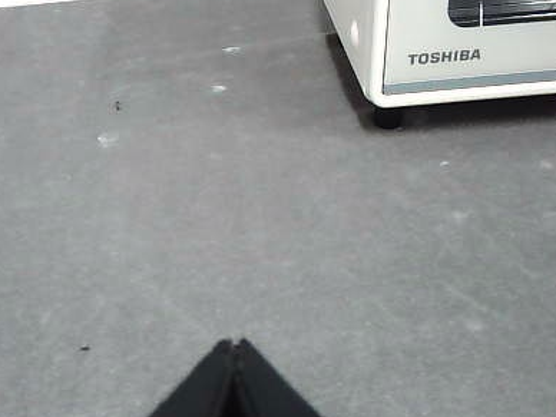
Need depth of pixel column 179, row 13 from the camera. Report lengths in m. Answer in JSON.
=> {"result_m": 0.625}
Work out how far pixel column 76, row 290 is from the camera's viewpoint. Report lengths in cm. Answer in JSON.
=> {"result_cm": 30.3}
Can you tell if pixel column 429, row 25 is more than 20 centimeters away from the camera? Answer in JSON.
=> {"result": true}
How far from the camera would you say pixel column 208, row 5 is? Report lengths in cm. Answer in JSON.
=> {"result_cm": 64.0}
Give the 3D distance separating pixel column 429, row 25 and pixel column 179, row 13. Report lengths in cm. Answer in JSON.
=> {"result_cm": 32.3}
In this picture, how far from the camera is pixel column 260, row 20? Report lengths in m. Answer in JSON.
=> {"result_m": 0.598}
